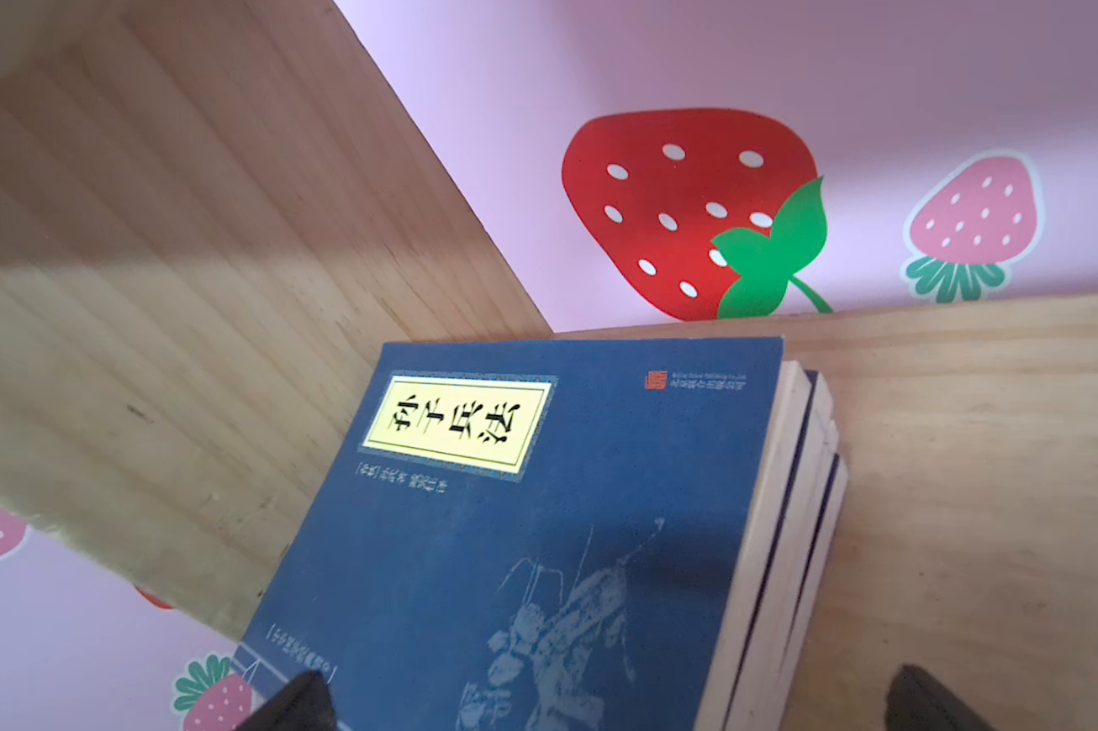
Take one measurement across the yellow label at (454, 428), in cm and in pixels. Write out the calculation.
True size ~ 3.0 cm
Endpoints: (449, 462), (463, 378)
Size in the image = sqrt((463 - 449)**2 + (462 - 378)**2) = 85 px
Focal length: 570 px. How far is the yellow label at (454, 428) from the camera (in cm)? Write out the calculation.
Depth = focal length * true size / size in the image = 570 * 3.0 / 85 = 20.1 cm
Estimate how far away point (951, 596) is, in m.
0.143
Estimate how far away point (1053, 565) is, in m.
0.137
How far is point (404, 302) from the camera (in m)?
0.258
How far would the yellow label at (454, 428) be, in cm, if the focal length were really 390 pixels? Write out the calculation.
Depth = focal length * true size / size in the image = 390 * 3.0 / 85 = 13.8 cm
